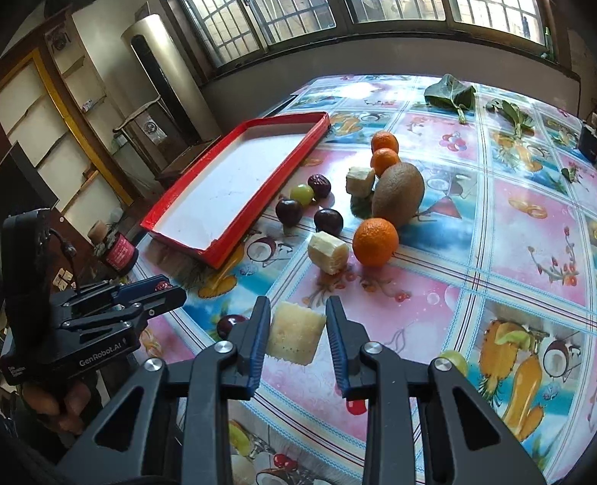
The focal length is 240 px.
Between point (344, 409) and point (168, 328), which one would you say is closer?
point (344, 409)

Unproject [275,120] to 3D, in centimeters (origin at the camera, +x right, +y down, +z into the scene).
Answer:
(-4.1, -22.5, 38.9)

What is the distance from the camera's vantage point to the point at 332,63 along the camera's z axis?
1039mm

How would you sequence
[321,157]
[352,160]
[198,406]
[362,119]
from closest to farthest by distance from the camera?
[198,406] → [352,160] → [321,157] → [362,119]

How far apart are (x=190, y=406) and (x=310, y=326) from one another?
0.225 ft

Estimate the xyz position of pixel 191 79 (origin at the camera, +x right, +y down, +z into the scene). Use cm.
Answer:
(-85.5, -130.9, 140.2)

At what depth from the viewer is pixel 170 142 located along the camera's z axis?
1418 millimetres

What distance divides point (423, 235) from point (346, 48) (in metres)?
1.289

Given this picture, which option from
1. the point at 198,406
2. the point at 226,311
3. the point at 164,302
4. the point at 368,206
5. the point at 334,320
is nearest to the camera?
the point at 198,406

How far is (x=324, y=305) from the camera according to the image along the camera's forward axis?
0.553 feet

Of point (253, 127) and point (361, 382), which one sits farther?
point (253, 127)

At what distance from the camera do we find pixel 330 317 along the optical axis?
3.91 inches

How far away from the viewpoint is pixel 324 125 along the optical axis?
0.317m

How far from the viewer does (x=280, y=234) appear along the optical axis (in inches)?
9.07

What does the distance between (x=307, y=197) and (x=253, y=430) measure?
211mm

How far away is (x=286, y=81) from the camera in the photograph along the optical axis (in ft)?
4.173

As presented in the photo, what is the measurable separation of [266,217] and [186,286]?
4.53 inches

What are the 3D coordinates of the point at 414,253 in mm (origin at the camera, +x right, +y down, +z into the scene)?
(92, 9, 170)

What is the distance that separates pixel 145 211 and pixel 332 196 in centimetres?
168.9

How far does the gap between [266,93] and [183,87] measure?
2.228ft

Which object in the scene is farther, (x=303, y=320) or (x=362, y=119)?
(x=362, y=119)

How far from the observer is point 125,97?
4.113 feet

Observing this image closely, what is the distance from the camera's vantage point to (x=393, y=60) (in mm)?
856
